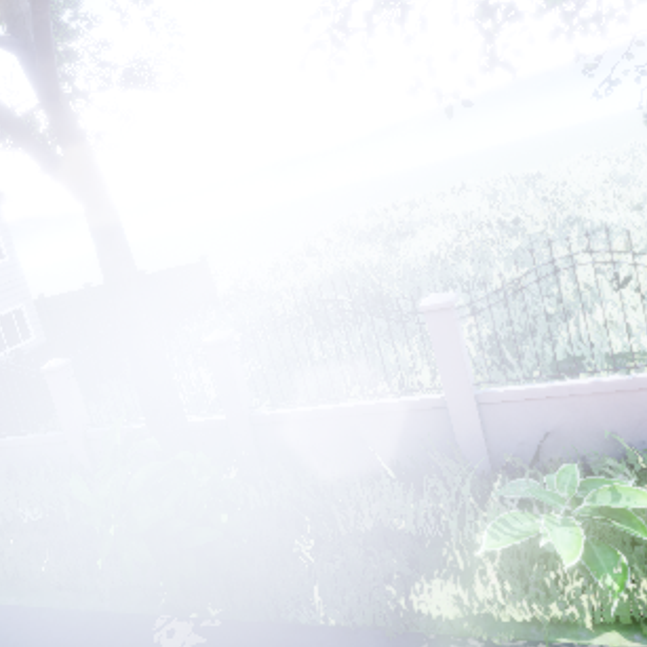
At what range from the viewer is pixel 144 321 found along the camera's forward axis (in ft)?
31.5

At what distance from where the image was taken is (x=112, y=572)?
30.2ft

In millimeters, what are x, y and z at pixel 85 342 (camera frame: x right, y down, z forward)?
(-6337, 490, 17037)

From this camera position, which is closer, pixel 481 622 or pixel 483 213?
pixel 481 622

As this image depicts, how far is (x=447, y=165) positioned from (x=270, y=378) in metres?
57.5

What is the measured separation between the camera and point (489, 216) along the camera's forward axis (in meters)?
28.4

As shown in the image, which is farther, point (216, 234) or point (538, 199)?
point (216, 234)

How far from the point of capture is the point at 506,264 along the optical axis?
1991 cm

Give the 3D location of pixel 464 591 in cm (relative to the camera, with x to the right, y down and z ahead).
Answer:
(140, 280, 768)

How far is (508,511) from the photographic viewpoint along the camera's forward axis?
7956 mm

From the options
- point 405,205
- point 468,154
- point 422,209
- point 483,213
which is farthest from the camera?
point 468,154

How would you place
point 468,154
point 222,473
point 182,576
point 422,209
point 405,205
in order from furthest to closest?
point 468,154 > point 405,205 > point 422,209 > point 222,473 > point 182,576

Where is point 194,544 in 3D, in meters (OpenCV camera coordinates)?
(-1.47, 2.44, 7.49)

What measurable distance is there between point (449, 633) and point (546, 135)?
69.1 metres

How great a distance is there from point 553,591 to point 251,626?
3.12 metres

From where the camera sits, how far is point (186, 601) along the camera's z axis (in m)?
8.15

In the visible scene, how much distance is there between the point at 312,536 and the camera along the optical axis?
9135 mm

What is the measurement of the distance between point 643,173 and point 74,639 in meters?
26.0

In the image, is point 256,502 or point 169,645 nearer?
point 169,645

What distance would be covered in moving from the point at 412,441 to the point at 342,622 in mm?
2976

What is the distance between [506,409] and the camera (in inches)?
366

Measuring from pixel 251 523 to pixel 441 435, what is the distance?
9.33 feet

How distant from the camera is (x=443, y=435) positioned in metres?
9.65
